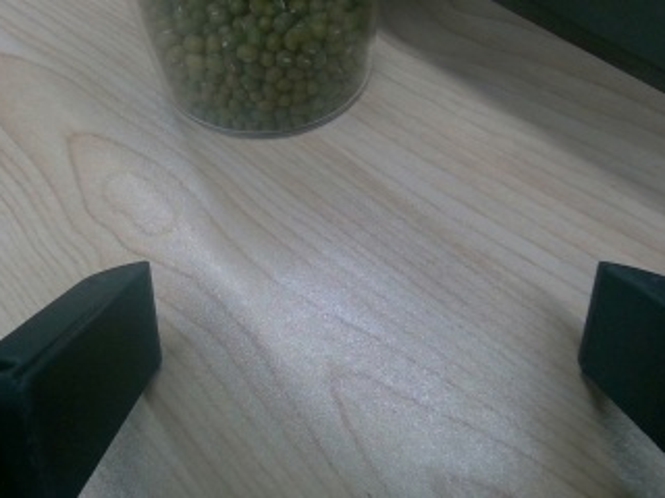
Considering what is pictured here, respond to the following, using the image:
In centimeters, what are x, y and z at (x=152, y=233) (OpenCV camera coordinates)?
(-4.1, -0.4, 10.4)

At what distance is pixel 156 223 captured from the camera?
0.105 metres

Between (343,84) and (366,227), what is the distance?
38mm

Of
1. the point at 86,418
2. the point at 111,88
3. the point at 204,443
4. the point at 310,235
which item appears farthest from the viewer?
the point at 111,88

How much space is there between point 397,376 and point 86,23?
5.55 inches

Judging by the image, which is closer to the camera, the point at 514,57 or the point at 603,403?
the point at 603,403

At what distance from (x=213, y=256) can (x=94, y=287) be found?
3.4cm

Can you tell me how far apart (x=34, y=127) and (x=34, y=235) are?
0.115 feet

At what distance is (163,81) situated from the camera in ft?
0.388

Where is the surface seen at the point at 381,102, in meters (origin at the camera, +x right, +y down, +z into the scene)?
(0.013, -0.040, 0.123)

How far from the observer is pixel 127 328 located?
6.9cm

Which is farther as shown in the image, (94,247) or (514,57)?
(514,57)

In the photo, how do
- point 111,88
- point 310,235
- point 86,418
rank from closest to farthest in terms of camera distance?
point 86,418
point 310,235
point 111,88

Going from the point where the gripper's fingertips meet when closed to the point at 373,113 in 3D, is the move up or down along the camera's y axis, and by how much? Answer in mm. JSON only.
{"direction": "up", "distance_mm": 43}

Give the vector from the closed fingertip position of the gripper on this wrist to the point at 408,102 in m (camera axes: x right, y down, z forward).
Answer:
(0.013, -0.046, 0.011)

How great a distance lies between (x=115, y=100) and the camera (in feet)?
0.407

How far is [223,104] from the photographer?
11.0cm

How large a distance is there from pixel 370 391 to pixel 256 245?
4.0 cm

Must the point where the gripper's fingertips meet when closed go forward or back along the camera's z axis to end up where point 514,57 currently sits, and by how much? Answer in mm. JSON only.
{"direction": "forward", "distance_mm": 19}

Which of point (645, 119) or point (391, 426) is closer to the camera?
point (391, 426)

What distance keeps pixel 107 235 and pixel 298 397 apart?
5.8cm

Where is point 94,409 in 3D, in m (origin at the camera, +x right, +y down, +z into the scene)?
(-0.033, 0.022, 0.062)

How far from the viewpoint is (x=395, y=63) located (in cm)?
13.0

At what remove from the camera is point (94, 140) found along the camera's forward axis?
117mm

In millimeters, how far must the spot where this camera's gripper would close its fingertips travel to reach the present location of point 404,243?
15

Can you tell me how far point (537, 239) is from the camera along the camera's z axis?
0.337ft

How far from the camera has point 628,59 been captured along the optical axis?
0.126 m
